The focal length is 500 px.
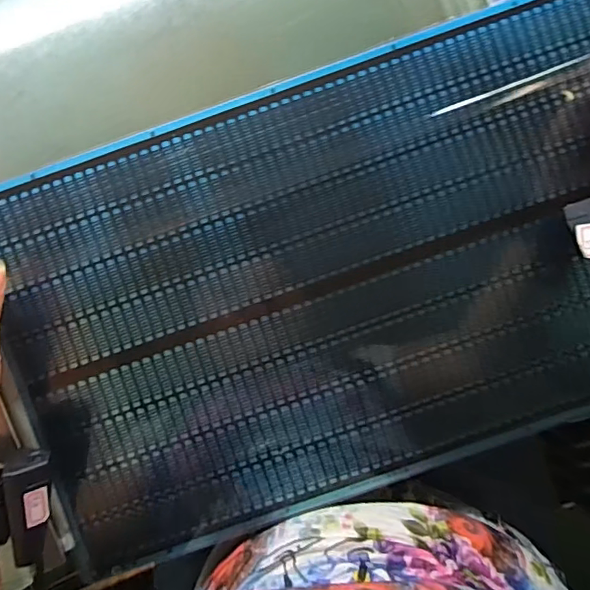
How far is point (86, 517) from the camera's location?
0.397 metres

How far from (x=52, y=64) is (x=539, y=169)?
39.2cm

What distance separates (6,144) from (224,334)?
0.750 ft

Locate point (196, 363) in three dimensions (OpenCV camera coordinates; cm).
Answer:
(-8.1, 5.2, 39.7)

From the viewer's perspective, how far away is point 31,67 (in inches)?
13.57

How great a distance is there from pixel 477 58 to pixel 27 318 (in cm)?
40.7

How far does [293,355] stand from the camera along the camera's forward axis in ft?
1.339

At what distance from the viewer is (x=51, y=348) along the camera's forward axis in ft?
1.229

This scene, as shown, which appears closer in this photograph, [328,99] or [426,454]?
[328,99]

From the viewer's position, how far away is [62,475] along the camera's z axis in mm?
392

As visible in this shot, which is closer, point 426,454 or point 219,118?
point 219,118

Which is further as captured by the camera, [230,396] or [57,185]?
[230,396]

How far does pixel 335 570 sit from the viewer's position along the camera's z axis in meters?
0.354

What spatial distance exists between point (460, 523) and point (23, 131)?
0.443 metres

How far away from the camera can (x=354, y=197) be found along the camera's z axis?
1.308 ft

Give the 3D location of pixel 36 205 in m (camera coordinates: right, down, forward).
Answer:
(-0.202, -0.070, 0.356)

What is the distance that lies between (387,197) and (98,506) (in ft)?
1.100

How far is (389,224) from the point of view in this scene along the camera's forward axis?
40.6cm

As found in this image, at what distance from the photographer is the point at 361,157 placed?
0.395 meters

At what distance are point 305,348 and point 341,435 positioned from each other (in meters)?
0.075

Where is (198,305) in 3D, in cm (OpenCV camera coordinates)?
(-7.8, 0.6, 39.1)
